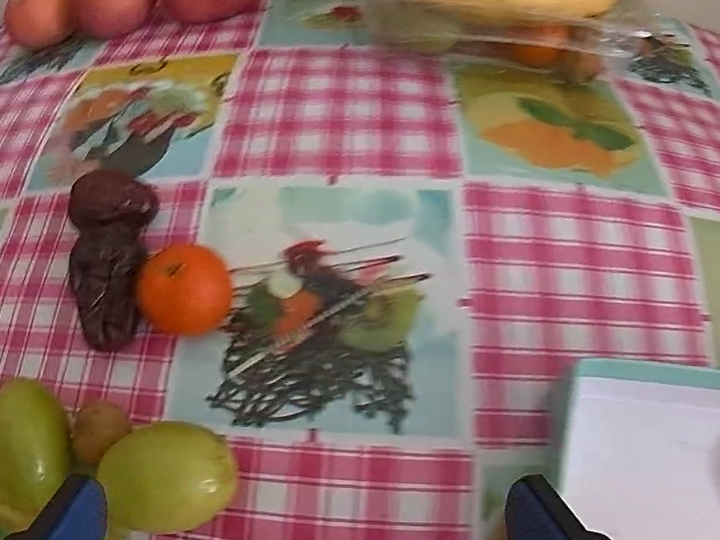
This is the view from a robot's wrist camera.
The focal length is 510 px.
> Hey, can you tell me if the orange at (x=186, y=288) is narrower than 2 cm?
no
> Which direction, right or left, would a robot push the orange at (x=186, y=288) to get it to the white tray at (x=706, y=505)?
right
> Moving the white tray at (x=706, y=505) toward the small brown fruit at (x=99, y=426): is that a move to the left or to the right in this view?
left
> Relative to where the small brown fruit at (x=99, y=426) is in the frame, is the orange at (x=186, y=288) up or down?
up
